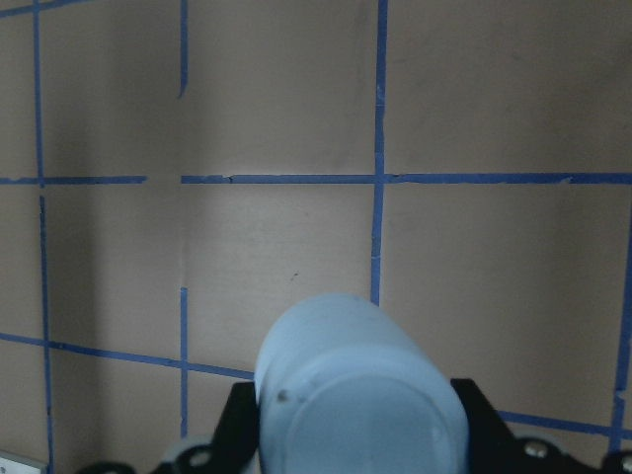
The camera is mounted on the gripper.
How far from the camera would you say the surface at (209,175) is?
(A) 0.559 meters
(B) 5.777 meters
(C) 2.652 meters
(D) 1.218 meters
A
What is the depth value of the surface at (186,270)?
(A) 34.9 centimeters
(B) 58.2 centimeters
B
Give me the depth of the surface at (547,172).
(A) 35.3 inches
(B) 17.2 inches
B
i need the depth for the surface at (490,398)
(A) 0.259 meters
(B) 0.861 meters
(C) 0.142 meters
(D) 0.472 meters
D
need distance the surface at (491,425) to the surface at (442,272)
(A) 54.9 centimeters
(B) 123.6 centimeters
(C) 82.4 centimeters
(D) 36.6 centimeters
D
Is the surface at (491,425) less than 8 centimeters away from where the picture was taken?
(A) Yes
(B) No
B
